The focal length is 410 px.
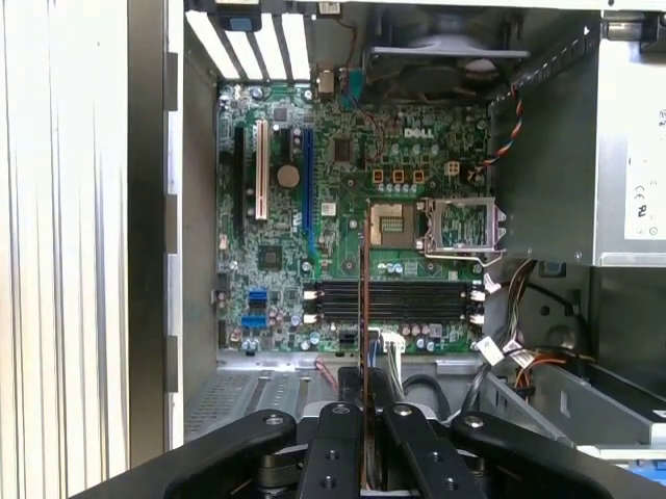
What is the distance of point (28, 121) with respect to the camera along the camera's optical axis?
0.380 m

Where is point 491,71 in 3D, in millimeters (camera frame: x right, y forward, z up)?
(98, 253, 113)

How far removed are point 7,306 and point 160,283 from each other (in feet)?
0.920

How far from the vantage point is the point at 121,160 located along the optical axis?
1.254 feet

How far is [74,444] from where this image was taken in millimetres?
395

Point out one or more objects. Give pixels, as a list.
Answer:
- ram [363, 312]

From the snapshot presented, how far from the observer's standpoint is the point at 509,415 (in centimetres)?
32.6

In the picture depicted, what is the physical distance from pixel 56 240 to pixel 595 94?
1.472ft

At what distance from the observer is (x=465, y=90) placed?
0.291m

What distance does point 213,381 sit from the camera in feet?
1.165

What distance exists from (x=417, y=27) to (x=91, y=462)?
46.6cm

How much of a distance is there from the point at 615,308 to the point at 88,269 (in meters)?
0.481

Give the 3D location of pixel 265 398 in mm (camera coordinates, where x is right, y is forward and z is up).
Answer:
(-53, 320, -113)

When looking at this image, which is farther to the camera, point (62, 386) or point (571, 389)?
point (62, 386)

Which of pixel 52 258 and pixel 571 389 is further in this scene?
pixel 52 258

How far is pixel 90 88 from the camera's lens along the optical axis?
1.240 feet

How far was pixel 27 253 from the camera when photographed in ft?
1.271

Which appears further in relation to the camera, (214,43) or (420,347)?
(420,347)
